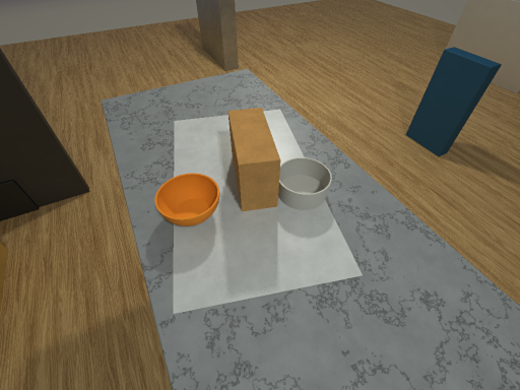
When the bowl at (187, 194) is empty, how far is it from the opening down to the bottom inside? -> 58 millimetres
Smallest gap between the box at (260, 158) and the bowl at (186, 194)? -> 46 millimetres
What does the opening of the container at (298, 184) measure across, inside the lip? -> 128 millimetres
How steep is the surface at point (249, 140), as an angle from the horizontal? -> 0°
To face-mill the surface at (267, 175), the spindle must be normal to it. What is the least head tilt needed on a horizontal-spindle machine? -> 0°
